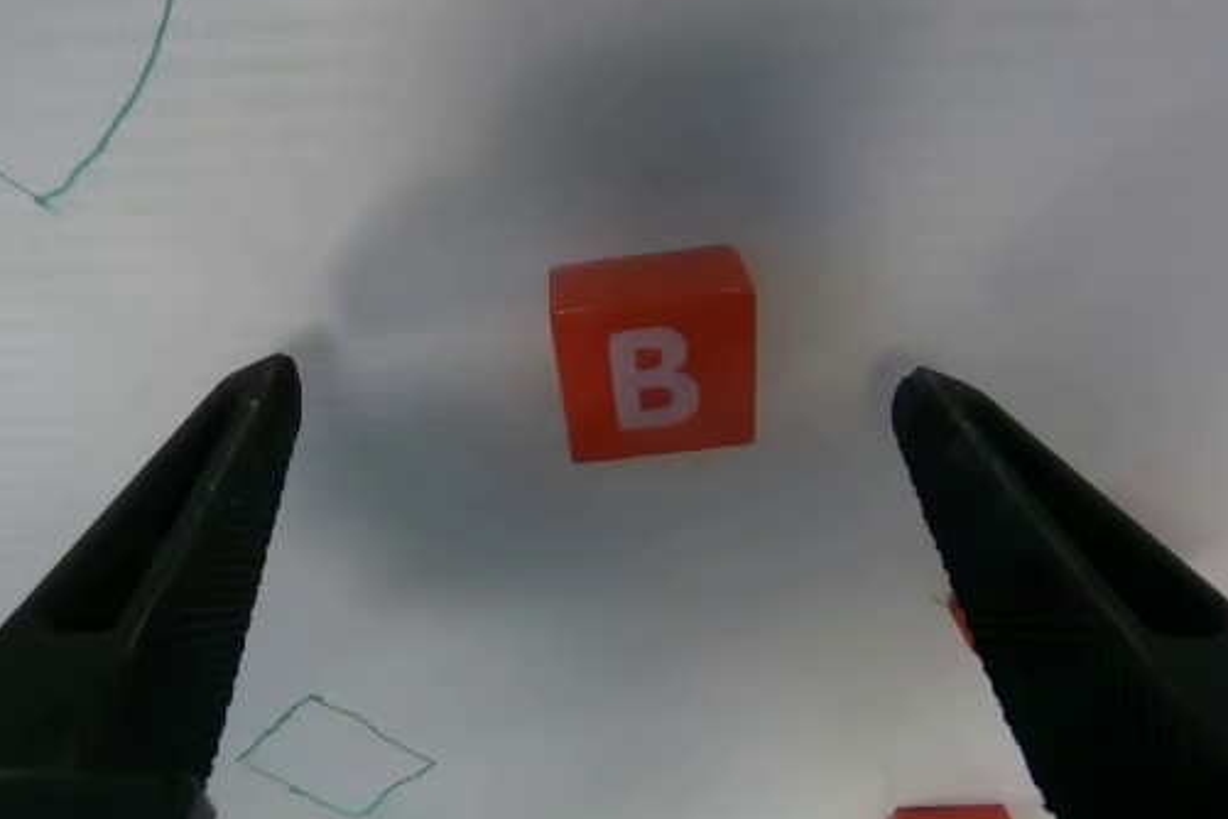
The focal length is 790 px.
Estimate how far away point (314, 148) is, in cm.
11.7
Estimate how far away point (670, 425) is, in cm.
12.5
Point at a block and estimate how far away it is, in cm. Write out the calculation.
Pixel: (650, 312)
Edges: (556, 365), (753, 342)
Apparent size = √((753 - 556)² + (365 - 342)²) = 198 px
Physical size ≈ 2.9 cm
Depth = focal length · physical size / apparent size = 790 · 2.9 / 198 = 11.6 cm
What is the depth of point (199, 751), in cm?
8.6
